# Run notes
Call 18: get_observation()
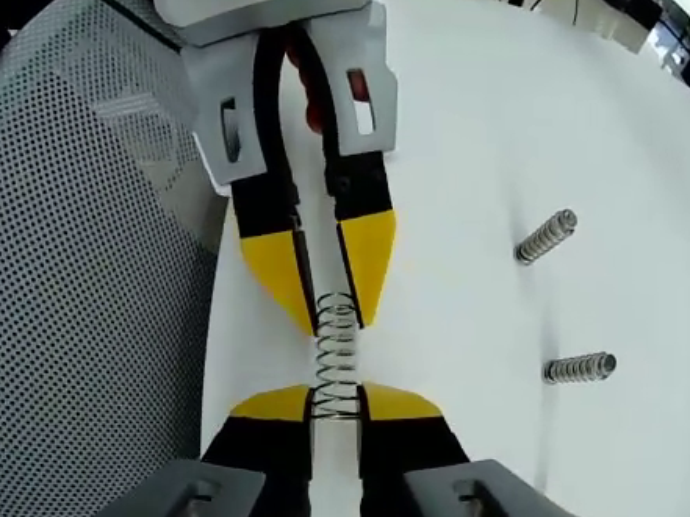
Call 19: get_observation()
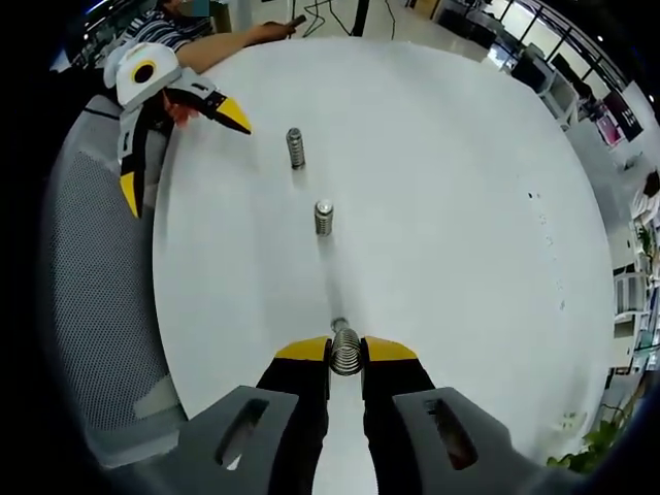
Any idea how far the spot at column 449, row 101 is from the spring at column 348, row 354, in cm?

43.7

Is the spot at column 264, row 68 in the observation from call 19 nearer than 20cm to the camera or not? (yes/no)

No

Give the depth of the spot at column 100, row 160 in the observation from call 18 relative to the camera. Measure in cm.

14.0

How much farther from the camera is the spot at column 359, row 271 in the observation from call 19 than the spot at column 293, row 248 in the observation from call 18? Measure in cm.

9.3

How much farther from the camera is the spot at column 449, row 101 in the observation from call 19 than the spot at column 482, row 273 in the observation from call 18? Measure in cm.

10.5

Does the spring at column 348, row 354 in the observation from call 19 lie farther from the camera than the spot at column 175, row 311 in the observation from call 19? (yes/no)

No

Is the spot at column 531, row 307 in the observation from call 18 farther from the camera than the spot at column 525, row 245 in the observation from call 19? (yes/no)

No

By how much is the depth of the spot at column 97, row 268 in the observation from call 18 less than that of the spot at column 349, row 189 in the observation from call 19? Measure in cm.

9.7

